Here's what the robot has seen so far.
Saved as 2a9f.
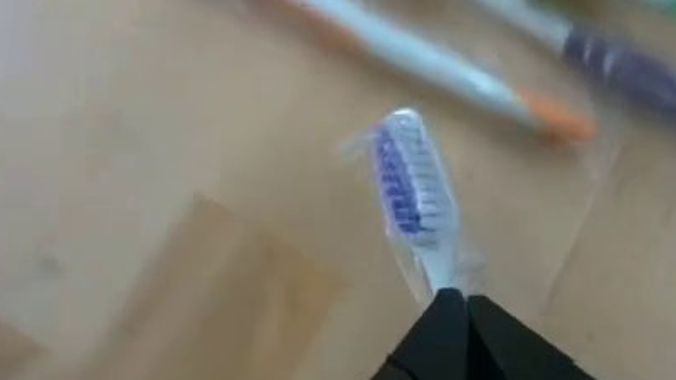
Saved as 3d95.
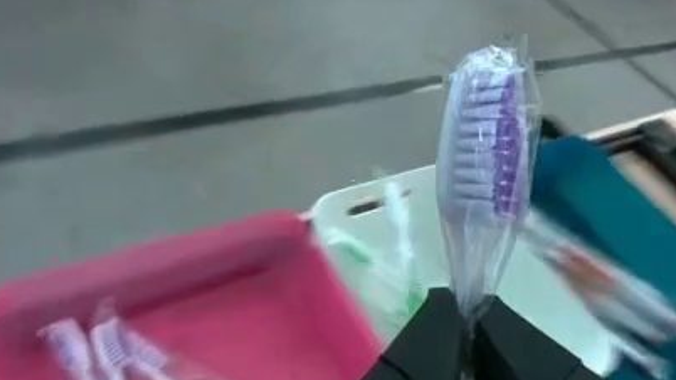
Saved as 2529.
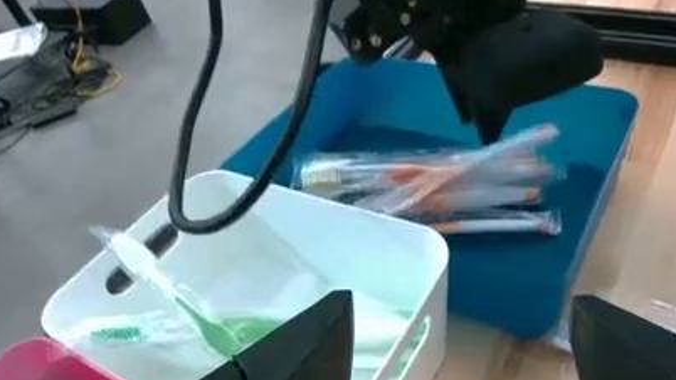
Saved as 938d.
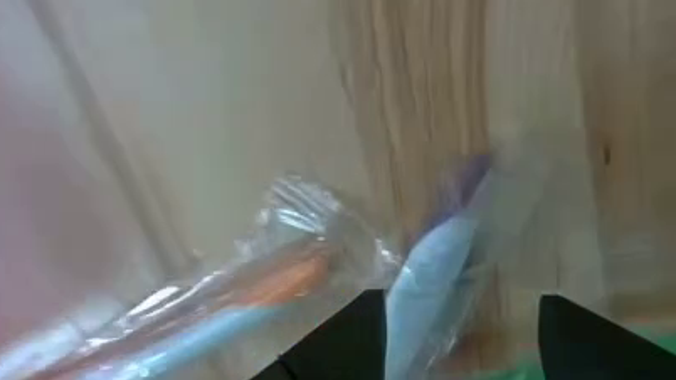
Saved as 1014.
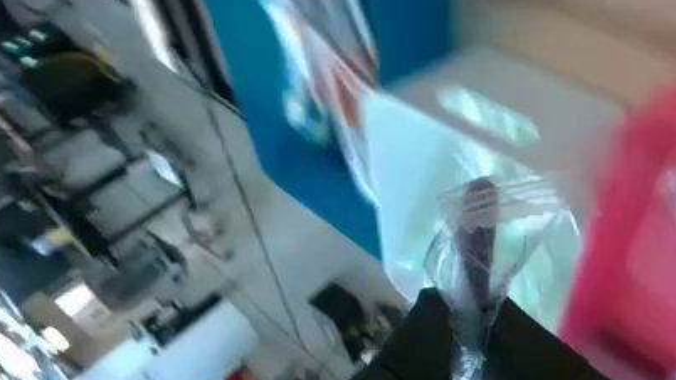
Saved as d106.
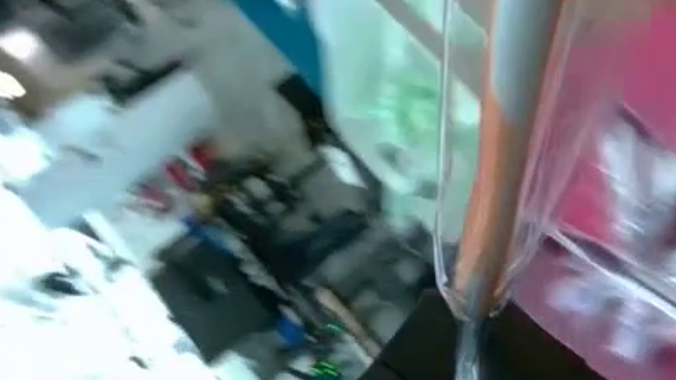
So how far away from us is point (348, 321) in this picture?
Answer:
3.009 m
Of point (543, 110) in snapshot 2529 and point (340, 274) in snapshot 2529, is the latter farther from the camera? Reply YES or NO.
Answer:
NO
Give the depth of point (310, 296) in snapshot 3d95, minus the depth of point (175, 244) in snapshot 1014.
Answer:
-4.394 m
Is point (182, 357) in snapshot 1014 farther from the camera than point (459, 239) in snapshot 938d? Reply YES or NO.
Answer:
YES
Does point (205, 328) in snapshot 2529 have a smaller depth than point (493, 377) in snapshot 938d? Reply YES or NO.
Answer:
NO
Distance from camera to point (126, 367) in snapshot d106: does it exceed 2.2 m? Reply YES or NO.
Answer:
YES
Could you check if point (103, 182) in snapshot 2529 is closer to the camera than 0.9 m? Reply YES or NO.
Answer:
NO
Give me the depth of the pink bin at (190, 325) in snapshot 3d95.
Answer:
0.380 m
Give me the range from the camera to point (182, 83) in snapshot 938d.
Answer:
0.116 m
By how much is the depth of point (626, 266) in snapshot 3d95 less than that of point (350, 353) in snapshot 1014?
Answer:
2.954 m
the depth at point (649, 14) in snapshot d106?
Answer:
0.232 m
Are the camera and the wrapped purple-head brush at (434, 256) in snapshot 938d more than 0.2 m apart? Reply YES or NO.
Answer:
NO
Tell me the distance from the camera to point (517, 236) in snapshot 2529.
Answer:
0.370 m
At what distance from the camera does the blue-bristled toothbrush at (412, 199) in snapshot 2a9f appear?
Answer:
0.129 m
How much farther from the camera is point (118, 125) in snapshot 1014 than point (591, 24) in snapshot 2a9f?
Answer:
4.399 m
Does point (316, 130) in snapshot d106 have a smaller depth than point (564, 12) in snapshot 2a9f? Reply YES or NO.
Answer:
NO
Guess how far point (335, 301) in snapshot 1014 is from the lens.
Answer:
3.393 m
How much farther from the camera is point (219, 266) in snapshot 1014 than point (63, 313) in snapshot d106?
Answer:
1.574 m
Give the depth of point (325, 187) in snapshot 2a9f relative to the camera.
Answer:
0.137 m
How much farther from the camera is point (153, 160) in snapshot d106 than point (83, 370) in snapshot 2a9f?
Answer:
4.117 m
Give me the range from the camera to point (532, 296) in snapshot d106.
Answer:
0.403 m
